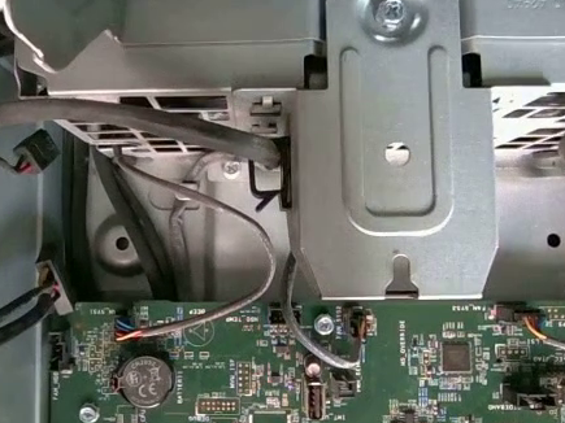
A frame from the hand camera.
For the spot at (564,328) and the spot at (377,288), which is farther from the camera? Answer in a sentence.
Answer:
Of the spot at (564,328) and the spot at (377,288), the one with the larger depth is the spot at (564,328).
Depth difference? the spot at (529,283) vs. the spot at (125,380). Use inches. Answer in a sentence.
Answer:
Measured from the camera, the spot at (529,283) sits behind the spot at (125,380) by 1.3 inches.
How much distance lies between the spot at (87,291) and the spot at (127,260), point to point in inches? Answer in a sentence.
Answer:
Measured point to point, the spot at (87,291) and the spot at (127,260) are 0.9 inches apart.
How far from the camera would you say the spot at (263,213) is in inches? Answer in a sentence.
Answer:
Along the camera's viewing axis, the spot at (263,213) is 8.8 inches out.
What distance is the spot at (127,260) from the camera at in inches? Answer in a sentence.
Answer:
The spot at (127,260) lies at roughly 8.5 inches from the camera.
